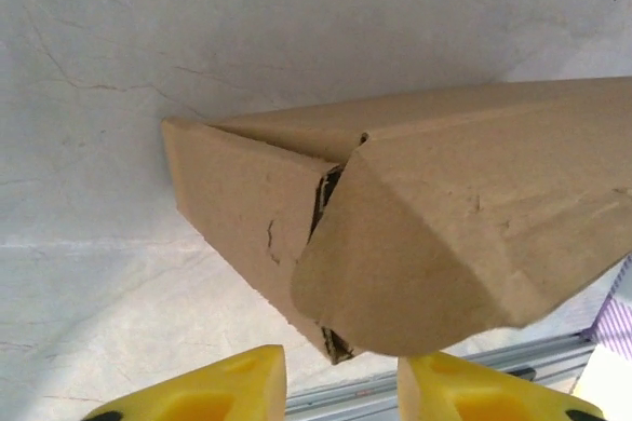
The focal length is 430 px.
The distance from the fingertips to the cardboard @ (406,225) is 1.4 inches.
